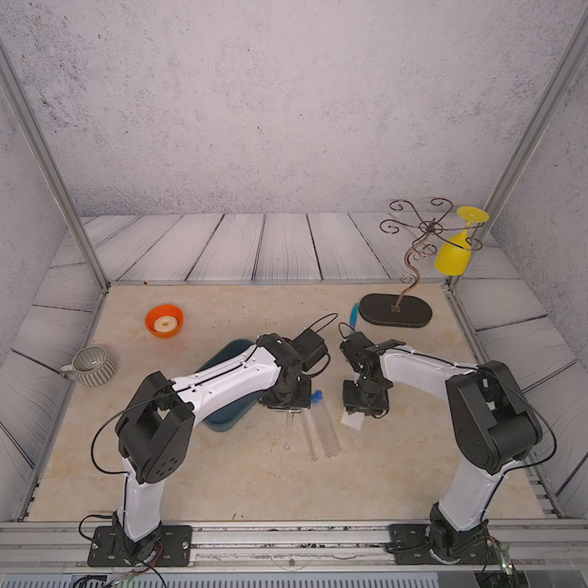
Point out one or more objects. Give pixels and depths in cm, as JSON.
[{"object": "yellow plastic goblet", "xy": [446, 257], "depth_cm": 96.0}, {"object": "orange plastic bowl", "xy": [163, 321], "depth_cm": 108.6}, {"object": "grey striped ceramic mug", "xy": [91, 366], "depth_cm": 102.1}, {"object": "cream ring donut", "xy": [166, 323], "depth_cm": 108.3}, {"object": "aluminium front rail", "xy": [290, 549], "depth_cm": 75.3}, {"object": "black metal scroll stand", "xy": [386, 310], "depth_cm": 113.9}]
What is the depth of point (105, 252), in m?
1.180
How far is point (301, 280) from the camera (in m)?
1.276
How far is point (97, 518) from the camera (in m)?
0.729
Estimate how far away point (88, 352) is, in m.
0.995
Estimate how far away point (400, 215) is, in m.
1.088
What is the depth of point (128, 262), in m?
1.213
